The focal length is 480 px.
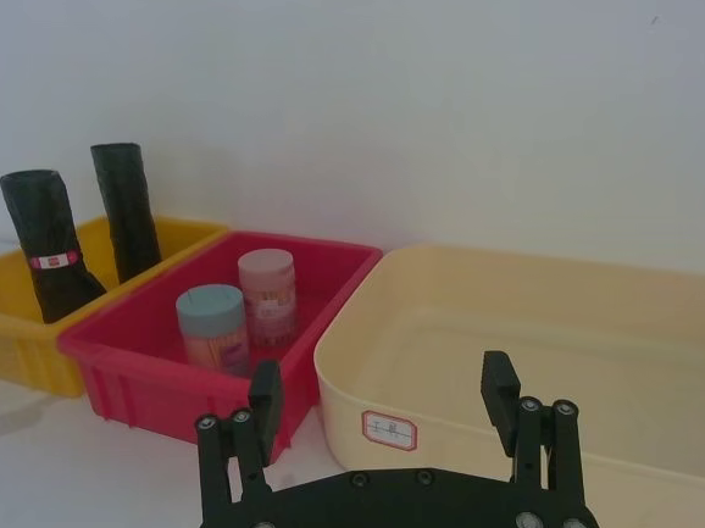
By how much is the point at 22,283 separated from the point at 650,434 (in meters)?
0.583

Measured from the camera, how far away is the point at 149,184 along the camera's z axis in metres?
0.576

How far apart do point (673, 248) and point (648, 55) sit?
0.540 feet

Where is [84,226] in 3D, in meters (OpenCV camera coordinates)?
(-0.288, -0.041, 0.521)

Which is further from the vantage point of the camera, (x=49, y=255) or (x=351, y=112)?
(x=351, y=112)

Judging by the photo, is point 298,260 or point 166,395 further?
point 298,260

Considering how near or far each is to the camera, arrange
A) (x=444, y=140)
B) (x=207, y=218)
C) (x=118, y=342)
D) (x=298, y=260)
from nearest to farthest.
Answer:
(x=118, y=342) < (x=444, y=140) < (x=298, y=260) < (x=207, y=218)

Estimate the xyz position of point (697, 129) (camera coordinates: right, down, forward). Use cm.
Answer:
(27.6, -10.8, 37.4)

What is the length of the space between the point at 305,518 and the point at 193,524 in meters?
0.230

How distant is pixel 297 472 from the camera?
324 millimetres

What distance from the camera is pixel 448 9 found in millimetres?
398

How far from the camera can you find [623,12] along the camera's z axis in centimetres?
36.0

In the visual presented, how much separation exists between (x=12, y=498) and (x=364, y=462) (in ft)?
0.746

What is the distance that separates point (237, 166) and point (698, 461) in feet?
1.586

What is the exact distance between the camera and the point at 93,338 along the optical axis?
1.191 ft

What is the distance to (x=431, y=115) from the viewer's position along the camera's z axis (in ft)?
1.435

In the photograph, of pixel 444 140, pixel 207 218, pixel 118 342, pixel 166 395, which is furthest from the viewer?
pixel 207 218

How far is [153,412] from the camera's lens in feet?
1.121

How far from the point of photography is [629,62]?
0.372 metres

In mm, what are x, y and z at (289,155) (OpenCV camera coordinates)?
(-65, -113, 501)

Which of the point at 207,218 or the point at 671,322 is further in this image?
the point at 207,218

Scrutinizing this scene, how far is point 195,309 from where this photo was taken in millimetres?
351

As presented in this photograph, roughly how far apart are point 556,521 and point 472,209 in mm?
381
